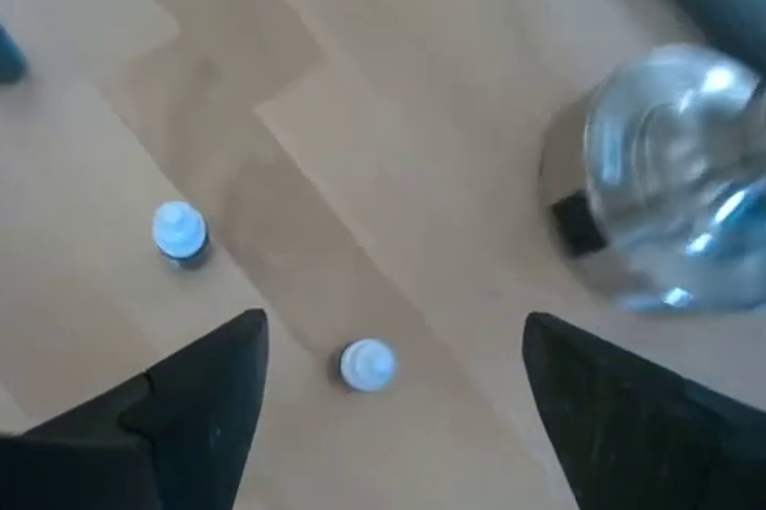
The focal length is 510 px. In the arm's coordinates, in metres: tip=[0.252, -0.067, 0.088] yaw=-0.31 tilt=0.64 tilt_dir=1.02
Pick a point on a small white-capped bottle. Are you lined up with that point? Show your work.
Small white-capped bottle: pixel (367, 364)
Where the gripper would land if lowered straight down: (343, 362)
Offset right in the picture ≈ 0.008 m
Offset up in the picture ≈ -0.002 m
Picture right, in the arm's axes = (cos(yaw), sin(yaw)) = (cos(-0.31), sin(-0.31)) = (0.952, -0.305)
Picture up, in the arm's axes = (-sin(yaw), cos(yaw)) = (0.305, 0.952)
Move = offset right × picture right + offset up × picture up = 0.008 × (0.952, -0.305) + (-0.002) × (0.305, 0.952) = (0.007, -0.004) m
Target = tip + move = (0.252, -0.067) + (0.007, -0.004) = (0.259, -0.071) m
Distance to move = √(0.007² + (-0.004)²) = 0.008 m
Lined up (within 0.02 m)? 0.008 < 0.02, so yes
